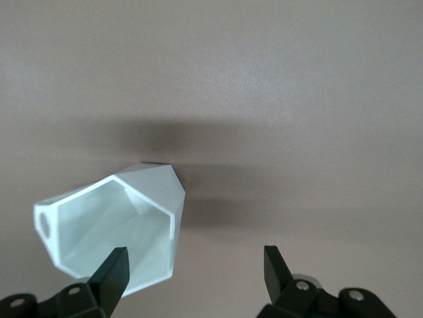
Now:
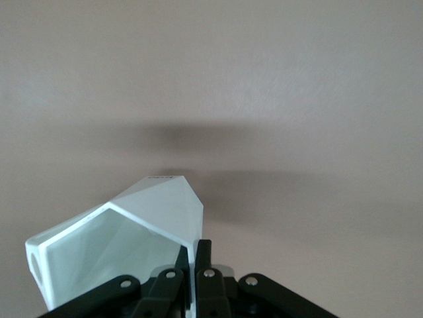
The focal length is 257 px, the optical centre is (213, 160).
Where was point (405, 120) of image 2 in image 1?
[408, 82]
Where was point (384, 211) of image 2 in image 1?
[382, 181]
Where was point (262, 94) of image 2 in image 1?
[255, 48]
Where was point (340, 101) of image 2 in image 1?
[340, 58]
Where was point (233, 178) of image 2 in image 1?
[222, 144]
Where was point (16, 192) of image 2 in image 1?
out of view
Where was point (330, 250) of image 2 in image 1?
[325, 223]
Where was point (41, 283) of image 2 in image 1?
moved
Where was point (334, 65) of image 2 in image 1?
[335, 18]
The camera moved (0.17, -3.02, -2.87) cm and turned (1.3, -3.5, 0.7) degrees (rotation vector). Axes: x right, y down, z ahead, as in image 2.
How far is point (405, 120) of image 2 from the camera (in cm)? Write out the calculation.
Match in image 1: (408, 82)
Lens distortion: small
Without the rotation = (408, 82) rotated by (-1.3, 3.5, -0.7) degrees = (431, 82)
Disparity in y = 82 - 120 = -38 px
Pixels from centre = 82 - 160 = -78 px
Depth = (focal length * move down - pixels from centre * move ahead) / disparity = (257 * (-3.02) - (-78) * (-2.87)) / (-38) = (-776.14 - 223.86) / (-38) = -1000 / (-38) = 26.3 cm
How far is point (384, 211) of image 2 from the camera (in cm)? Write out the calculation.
Match in image 1: (382, 181)
Lens distortion: small
Without the rotation = (382, 181) rotated by (-1.3, 3.5, -0.7) degrees = (406, 186)
Disparity in y = 186 - 211 = -25 px
Pixels from centre = 186 - 160 = 26 px
Depth = (focal length * move down - pixels from centre * move ahead) / disparity = (257 * (-3.02) - 26 * (-2.87)) / (-25) = (-776.14 - (-74.62)) / (-25) = -701.52 / (-25) = 28.1 cm
